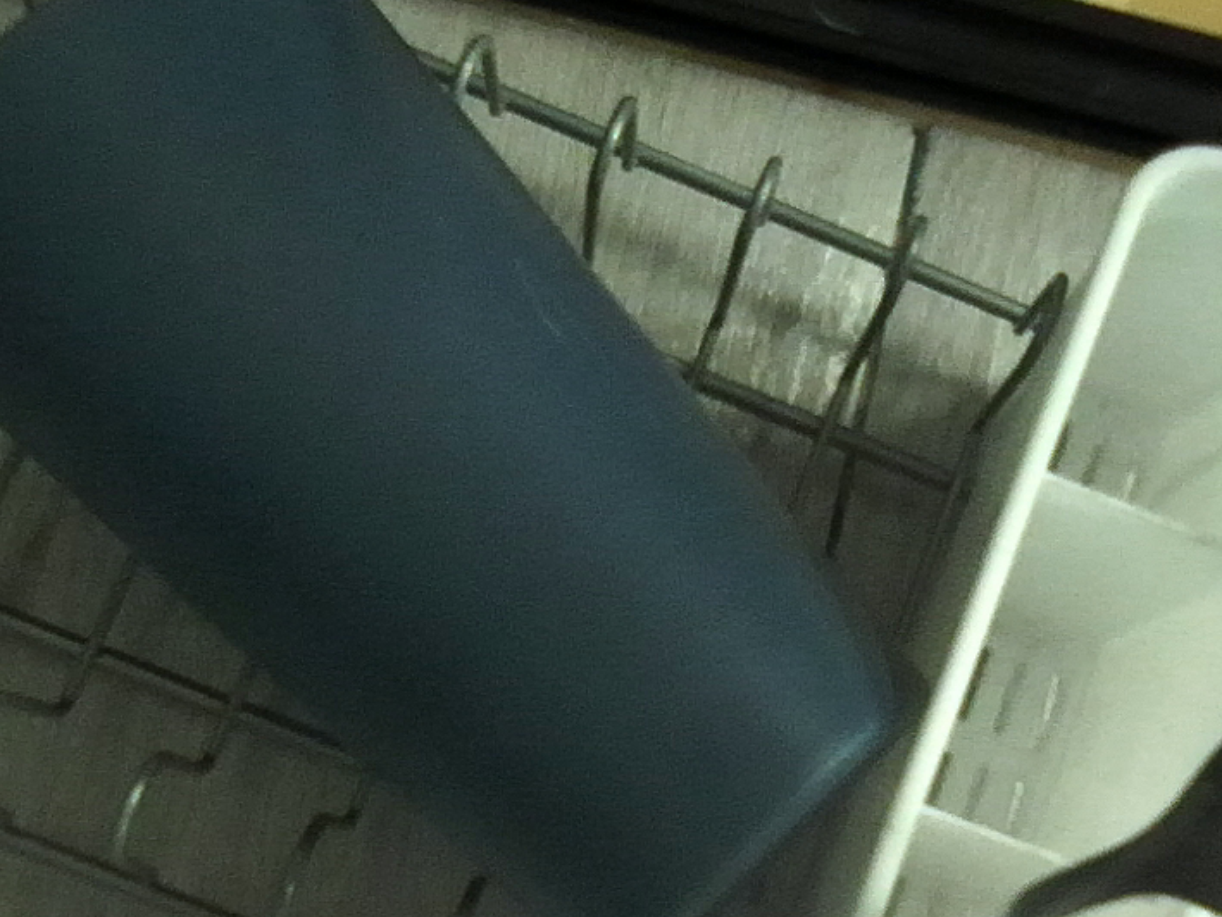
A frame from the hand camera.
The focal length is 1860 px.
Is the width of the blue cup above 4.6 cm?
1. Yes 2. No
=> 1. Yes
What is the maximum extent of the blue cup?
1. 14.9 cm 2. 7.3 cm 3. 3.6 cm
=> 1. 14.9 cm
